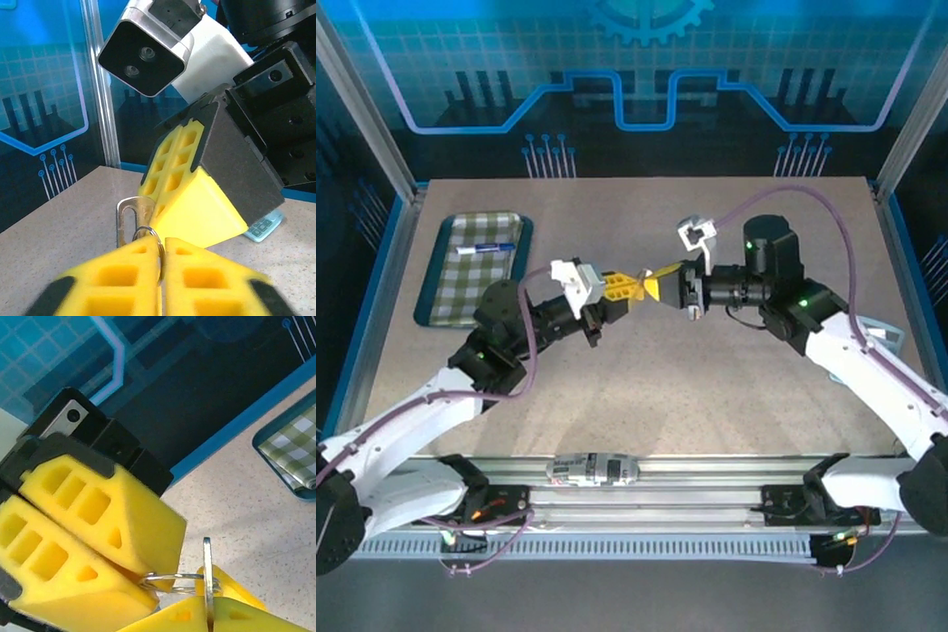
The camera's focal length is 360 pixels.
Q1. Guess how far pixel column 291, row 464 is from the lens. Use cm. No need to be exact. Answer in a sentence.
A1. Pixel column 291, row 464 sits 52 cm from the camera.

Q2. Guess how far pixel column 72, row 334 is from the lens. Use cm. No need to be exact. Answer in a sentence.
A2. Pixel column 72, row 334 sits 63 cm from the camera.

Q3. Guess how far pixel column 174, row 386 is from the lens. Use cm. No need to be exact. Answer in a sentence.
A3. Pixel column 174, row 386 sits 70 cm from the camera.

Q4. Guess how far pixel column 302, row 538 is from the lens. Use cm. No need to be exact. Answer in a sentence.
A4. Pixel column 302, row 538 sits 44 cm from the camera.

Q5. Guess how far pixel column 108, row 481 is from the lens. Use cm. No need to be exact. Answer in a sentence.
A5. Pixel column 108, row 481 sits 11 cm from the camera.

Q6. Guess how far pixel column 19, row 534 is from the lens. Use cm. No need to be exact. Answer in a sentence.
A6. Pixel column 19, row 534 sits 12 cm from the camera.

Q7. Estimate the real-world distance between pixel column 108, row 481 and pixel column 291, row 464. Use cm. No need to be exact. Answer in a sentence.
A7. The Euclidean distance from pixel column 108, row 481 to pixel column 291, row 464 measures 46 cm.

